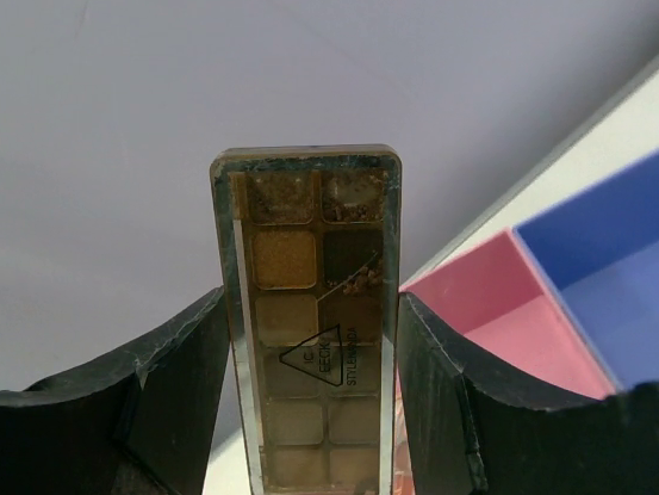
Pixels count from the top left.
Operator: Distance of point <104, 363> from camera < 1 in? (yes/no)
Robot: No.
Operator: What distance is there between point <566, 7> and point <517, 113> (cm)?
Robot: Approximately 9.2 cm.
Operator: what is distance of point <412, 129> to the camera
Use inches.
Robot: Approximately 15.2 in.
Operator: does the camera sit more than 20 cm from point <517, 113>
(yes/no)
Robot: Yes.
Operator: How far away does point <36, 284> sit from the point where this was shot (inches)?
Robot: Approximately 13.4 in.
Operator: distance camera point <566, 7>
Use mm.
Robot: Approximately 384 mm.
